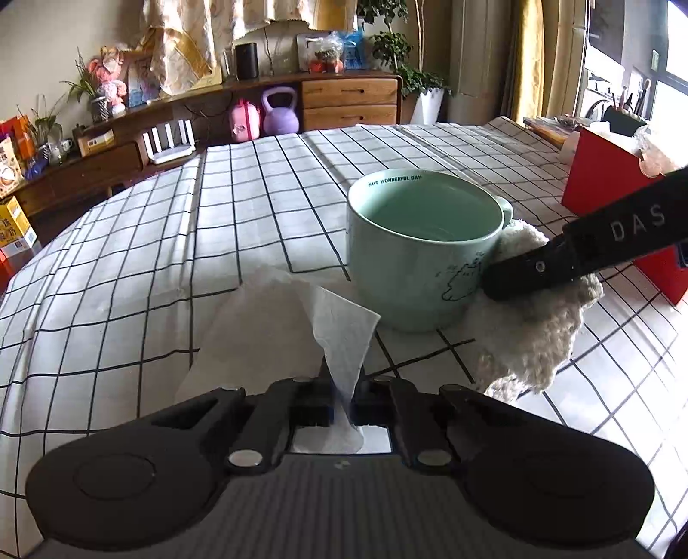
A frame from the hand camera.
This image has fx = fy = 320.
How far are the red box at pixel (602, 173) and the checked cloth at pixel (222, 223) from each other?
a) 193 mm
b) 416 mm
Answer:
b)
How far are the mug at pixel (424, 253) and point (487, 248) from each other?
a) 33 mm
b) 54 mm
c) 20 mm
d) 87 mm
Answer:
a)
How far are point (281, 39) and point (111, 188) from each other?
a) 1228 mm
b) 5557 mm
c) 2612 mm
d) 11820 mm
Answer:
a)
How far are point (371, 33) and point (414, 286) from each other?
a) 4184 mm
b) 1906 mm
c) 1287 mm
d) 2824 mm
Answer:
b)
How far are point (142, 449) and point (184, 231) from each other?
a) 153 mm
b) 269 mm
c) 836 mm
d) 475 mm
Answer:
b)
Which of the checked cloth at pixel (222, 223) and the mug at pixel (424, 253) is at the greater distance from the camera?
a) the checked cloth
b) the mug
Answer:
a)
What's the distance from my viewpoint to the red box at pixel (602, 173)?
a) 585 mm
b) 258 mm
c) 389 mm
Answer:
b)
Estimate depth: point (281, 39).
a) 380 mm
b) 1370 mm
c) 721 mm
d) 2601 mm
Answer:
b)
